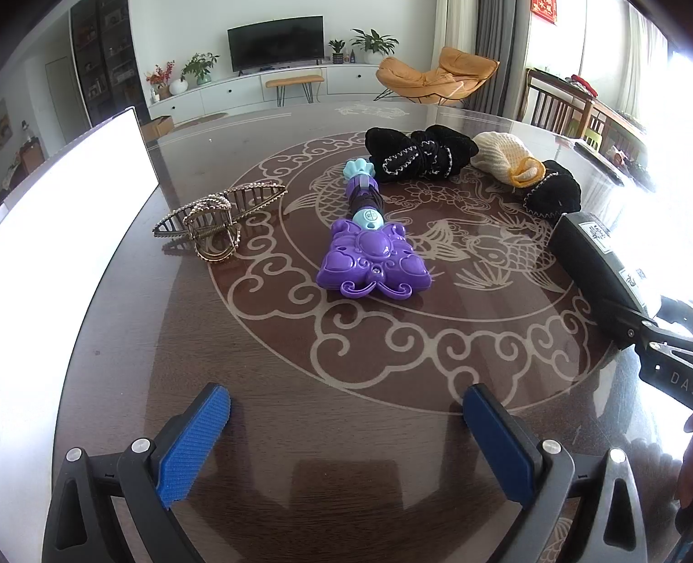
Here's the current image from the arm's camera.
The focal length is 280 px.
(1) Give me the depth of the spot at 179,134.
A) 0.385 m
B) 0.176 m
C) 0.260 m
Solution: A
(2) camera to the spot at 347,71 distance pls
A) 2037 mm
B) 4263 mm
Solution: A
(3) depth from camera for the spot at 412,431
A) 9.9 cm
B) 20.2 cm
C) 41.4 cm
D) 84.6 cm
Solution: A
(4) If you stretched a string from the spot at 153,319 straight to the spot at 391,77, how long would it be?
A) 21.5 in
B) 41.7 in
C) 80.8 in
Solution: C
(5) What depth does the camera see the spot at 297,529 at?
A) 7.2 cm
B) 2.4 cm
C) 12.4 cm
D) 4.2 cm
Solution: A
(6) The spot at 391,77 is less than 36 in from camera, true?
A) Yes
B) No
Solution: B
